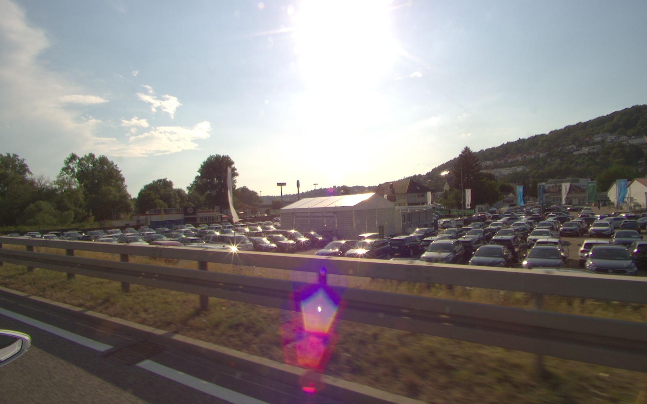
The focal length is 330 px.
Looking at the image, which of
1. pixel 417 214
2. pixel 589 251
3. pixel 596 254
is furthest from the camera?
pixel 417 214

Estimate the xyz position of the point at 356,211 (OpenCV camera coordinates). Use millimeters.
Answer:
(3728, 369, 37524)

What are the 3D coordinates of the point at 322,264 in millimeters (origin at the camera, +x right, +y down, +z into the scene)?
(-63, 3715, 22708)

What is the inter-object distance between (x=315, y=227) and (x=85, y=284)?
3440 cm

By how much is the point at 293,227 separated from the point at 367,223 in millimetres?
9862

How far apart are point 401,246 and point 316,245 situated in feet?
35.7

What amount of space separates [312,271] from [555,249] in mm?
13454

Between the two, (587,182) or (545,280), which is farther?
(587,182)

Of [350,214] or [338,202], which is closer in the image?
[350,214]

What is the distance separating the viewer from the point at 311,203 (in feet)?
147

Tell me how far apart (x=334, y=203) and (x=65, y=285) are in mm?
36022

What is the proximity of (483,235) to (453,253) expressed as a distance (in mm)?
14113

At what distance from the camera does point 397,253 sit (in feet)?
83.8

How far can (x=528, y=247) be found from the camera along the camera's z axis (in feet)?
97.1

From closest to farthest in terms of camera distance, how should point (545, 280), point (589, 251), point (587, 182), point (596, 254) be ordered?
point (545, 280)
point (596, 254)
point (589, 251)
point (587, 182)

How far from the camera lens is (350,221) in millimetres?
37446

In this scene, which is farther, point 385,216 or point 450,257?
point 385,216

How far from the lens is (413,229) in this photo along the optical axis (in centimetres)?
4914

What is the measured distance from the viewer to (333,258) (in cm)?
2269

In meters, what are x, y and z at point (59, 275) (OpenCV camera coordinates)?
(-5.85, 1.42, 7.30)

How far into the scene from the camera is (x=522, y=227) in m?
40.6

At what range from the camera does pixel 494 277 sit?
17.4 m

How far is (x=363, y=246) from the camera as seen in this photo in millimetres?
23616
